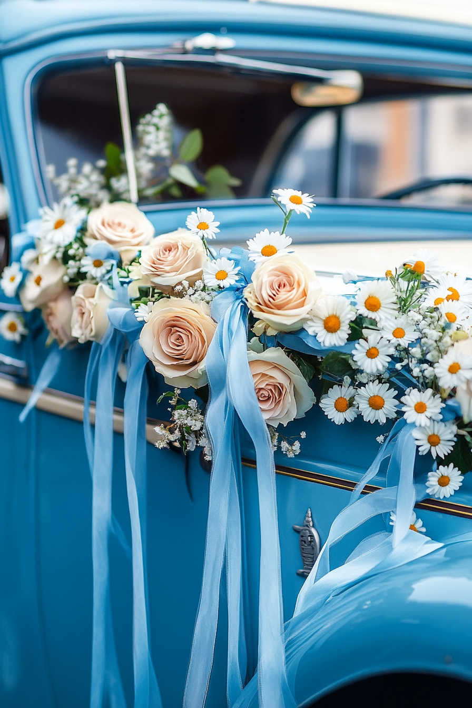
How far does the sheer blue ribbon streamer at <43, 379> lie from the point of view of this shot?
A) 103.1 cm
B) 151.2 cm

A) 103.1 cm

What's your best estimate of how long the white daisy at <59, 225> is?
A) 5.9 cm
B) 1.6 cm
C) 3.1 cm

A) 5.9 cm

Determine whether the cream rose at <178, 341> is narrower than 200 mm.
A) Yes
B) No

A) Yes

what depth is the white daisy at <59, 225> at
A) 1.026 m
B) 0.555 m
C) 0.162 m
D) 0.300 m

A) 1.026 m

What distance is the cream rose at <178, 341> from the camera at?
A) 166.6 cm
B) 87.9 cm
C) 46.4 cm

B) 87.9 cm

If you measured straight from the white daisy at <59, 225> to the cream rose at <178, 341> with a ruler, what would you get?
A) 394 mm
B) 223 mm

B) 223 mm

